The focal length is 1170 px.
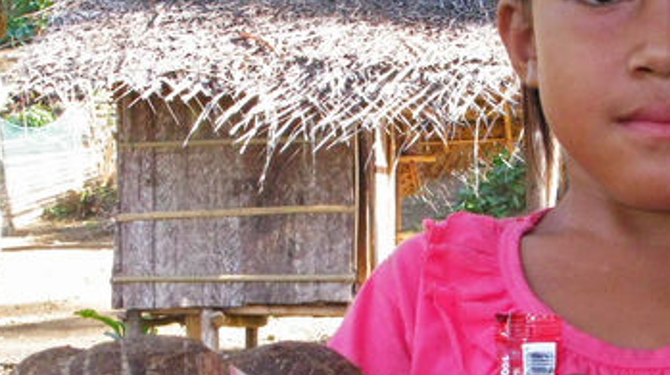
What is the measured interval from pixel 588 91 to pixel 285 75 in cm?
619

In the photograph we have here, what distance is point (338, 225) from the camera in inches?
313

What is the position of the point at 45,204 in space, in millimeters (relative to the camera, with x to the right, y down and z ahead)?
(-4739, 289, 20087)

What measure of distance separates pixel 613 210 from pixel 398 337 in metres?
0.32

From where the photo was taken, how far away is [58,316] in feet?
46.5

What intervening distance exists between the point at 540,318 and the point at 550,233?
30 cm

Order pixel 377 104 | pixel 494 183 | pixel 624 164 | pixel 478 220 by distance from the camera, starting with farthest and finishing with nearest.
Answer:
pixel 494 183 → pixel 377 104 → pixel 478 220 → pixel 624 164

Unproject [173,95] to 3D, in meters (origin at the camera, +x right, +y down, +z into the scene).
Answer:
(-1.01, -0.58, 7.61)

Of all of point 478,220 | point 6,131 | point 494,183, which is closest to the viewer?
point 478,220

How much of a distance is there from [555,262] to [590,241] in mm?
53

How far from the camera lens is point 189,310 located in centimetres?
843

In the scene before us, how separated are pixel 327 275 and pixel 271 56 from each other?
1.51 meters

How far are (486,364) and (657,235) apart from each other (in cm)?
28

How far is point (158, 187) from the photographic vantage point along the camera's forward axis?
846 centimetres

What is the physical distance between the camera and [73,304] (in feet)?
48.0

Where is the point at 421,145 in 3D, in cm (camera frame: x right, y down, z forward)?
(68, -33, 924)

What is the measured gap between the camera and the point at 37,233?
19.3 metres

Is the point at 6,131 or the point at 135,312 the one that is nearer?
the point at 135,312

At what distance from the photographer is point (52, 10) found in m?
8.48

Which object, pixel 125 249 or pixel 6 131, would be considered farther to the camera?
pixel 6 131

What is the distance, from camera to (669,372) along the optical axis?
1347mm

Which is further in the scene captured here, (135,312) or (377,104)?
(135,312)

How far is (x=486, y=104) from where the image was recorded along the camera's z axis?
7353mm
